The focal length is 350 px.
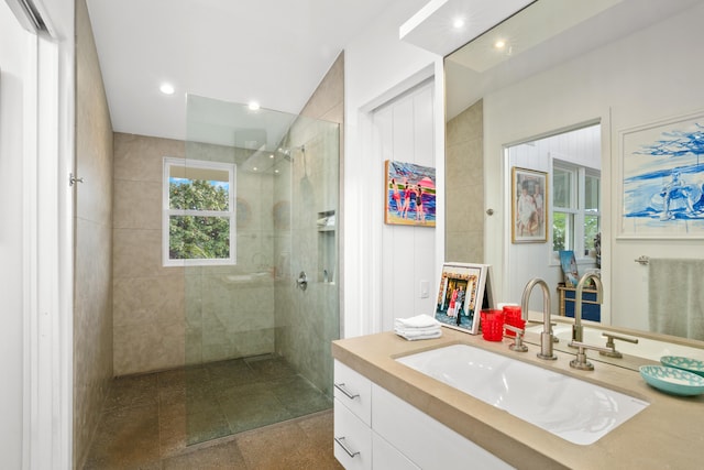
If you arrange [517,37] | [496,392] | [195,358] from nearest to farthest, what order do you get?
[496,392], [517,37], [195,358]

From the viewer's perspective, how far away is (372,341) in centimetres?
136

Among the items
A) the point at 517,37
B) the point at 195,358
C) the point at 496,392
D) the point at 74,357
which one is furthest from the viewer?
the point at 195,358

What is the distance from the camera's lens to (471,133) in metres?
1.55

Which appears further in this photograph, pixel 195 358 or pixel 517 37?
pixel 195 358

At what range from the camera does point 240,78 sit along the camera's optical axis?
260 cm

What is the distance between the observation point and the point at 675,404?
31.9 inches

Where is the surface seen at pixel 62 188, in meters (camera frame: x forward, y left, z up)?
(1.53, 1.29, 0.21)

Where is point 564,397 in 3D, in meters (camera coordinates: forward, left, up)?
(0.99, -0.61, -0.46)

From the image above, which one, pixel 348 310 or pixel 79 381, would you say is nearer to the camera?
pixel 79 381

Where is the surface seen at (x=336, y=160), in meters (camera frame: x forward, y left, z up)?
(2.54, 0.12, 0.55)

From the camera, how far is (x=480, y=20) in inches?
54.7

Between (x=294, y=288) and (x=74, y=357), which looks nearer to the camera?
(x=74, y=357)

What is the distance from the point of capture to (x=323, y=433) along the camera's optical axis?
7.24 ft

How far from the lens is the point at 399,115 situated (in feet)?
7.55

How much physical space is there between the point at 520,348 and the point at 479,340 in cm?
16

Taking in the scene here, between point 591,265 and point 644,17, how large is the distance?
29.4 inches

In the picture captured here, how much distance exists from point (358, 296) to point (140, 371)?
8.41 ft

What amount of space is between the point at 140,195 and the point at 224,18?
2.19 metres

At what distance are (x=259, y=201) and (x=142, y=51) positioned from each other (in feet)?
4.05

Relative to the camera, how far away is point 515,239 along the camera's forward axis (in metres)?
1.41

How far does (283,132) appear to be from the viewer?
241 cm

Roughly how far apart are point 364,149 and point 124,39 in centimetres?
163
